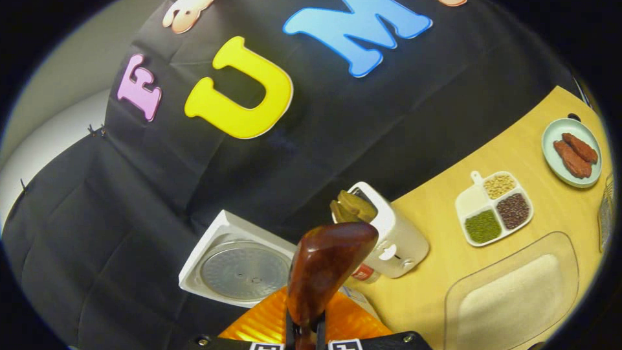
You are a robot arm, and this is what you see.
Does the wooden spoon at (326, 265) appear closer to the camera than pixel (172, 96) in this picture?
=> yes
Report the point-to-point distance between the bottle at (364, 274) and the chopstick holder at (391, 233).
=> 17.9 cm
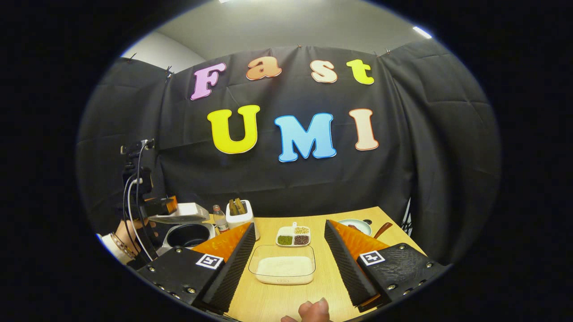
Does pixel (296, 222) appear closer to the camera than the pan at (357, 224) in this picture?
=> no
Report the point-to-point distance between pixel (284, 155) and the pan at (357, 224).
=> 60.0 cm
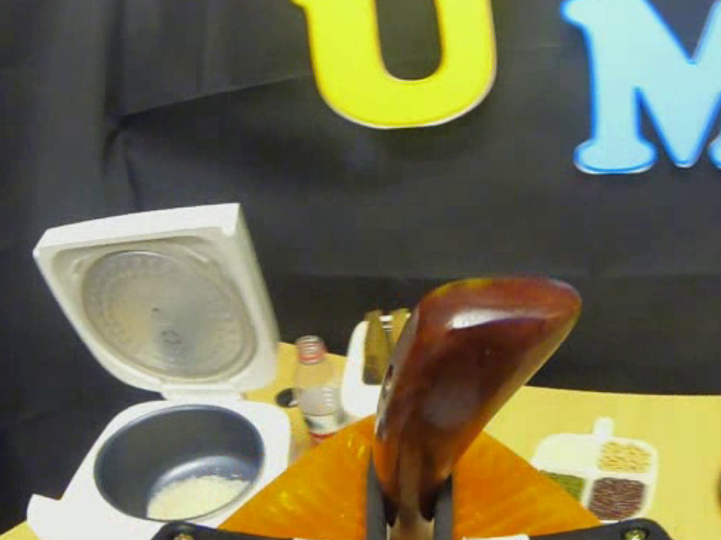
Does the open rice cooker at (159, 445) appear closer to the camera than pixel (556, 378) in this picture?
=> yes
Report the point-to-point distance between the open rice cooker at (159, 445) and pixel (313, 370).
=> 22.7 cm
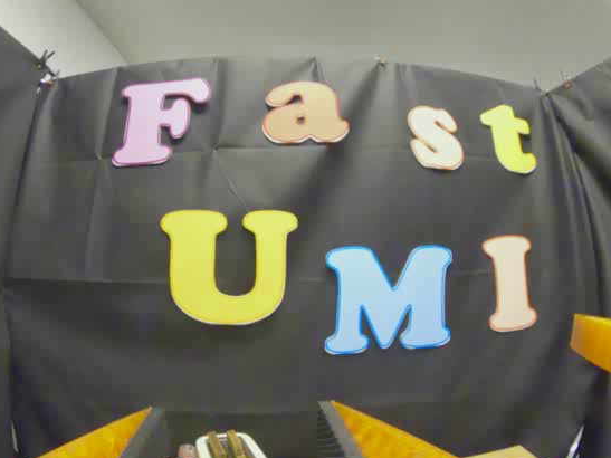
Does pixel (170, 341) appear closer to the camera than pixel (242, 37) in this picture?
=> yes
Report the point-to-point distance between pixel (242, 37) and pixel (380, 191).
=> 230.0 cm
